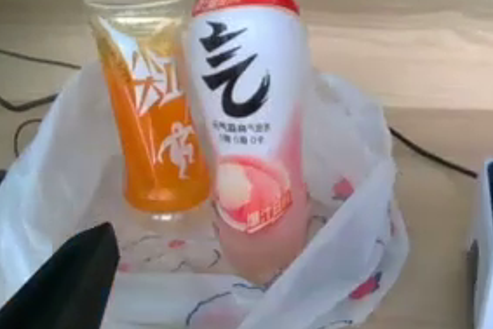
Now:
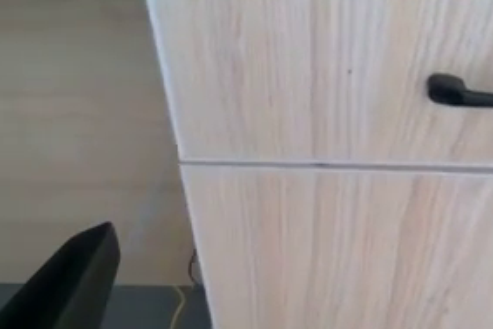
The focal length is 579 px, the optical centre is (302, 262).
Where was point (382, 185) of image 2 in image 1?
out of view
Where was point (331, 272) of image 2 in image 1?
out of view
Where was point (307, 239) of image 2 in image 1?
out of view
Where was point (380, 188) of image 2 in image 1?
out of view
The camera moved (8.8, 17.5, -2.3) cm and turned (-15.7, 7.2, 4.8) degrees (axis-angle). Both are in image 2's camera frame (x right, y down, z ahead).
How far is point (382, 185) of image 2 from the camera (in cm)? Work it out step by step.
Match in image 1: out of view, so can't triangulate
Depth by eye ≈ 40.6 cm
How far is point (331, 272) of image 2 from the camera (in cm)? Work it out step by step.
Match in image 1: out of view, so can't triangulate
Depth by eye ≈ 48.8 cm
